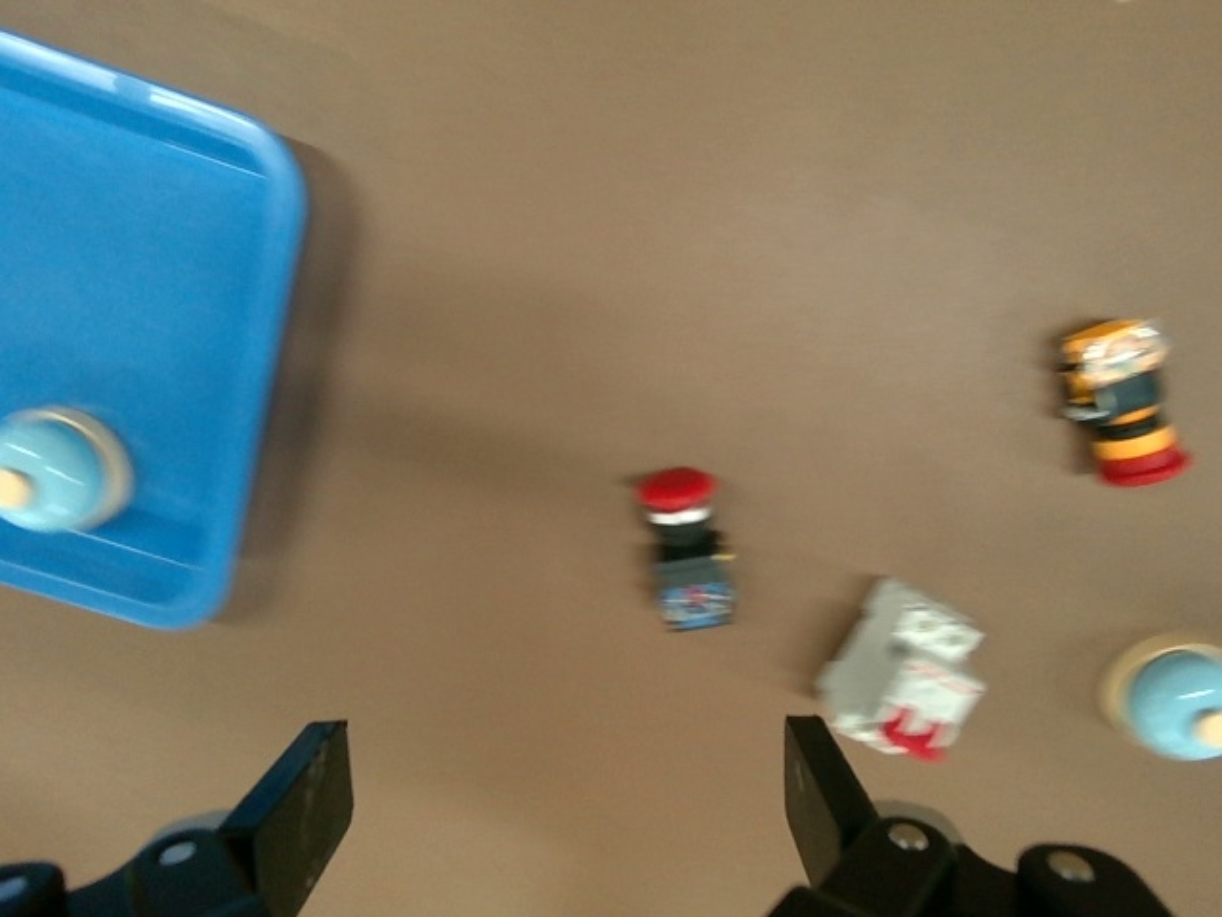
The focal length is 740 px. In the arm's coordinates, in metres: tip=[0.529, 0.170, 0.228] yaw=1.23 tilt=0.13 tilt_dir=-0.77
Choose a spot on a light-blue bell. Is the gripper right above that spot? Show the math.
Light-blue bell: at (65, 469)
Where the gripper would land: (613, 474)
Error right in the image ≈ -0.271 m
Error up in the image ≈ 0.012 m
Image right, in the arm's axes = (cos(yaw), sin(yaw)) = (cos(1.23), sin(1.23)) = (0.334, 0.942)
Image up, in the arm's axes = (-sin(yaw), cos(yaw)) = (-0.942, 0.334)
Move = error right × image right + error up × image up = -0.271 × (0.334, 0.942) + 0.012 × (-0.942, 0.334) = (-0.102, -0.251) m
Goal = tip + move = (0.529, 0.170) + (-0.102, -0.251) = (0.427, -0.081) m
Distance to move = √((-0.102)² + (-0.251)²) = 0.271 m
Lined up (within 0.02 m)? 0.271 ≥ 0.02, so no
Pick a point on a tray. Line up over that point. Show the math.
Tray: at (155, 205)
Where the gripper would land: (613, 474)
Error right in the image ≈ -0.221 m
Error up in the image ≈ 0.138 m
Image right, in the arm's axes = (cos(yaw), sin(yaw)) = (cos(1.23), sin(1.23)) = (0.334, 0.942)
Image up, in the arm's axes = (-sin(yaw), cos(yaw)) = (-0.942, 0.334)
Move = error right × image right + error up × image up = -0.221 × (0.334, 0.942) + 0.138 × (-0.942, 0.334) = (-0.204, -0.162) m
Goal = tip + move = (0.529, 0.170) + (-0.204, -0.162) = (0.325, 0.008) m
Distance to move = √((-0.204)² + (-0.162)²) = 0.260 m
Lined up before moving (within 0.02 m)? 0.260 ≥ 0.02, so no
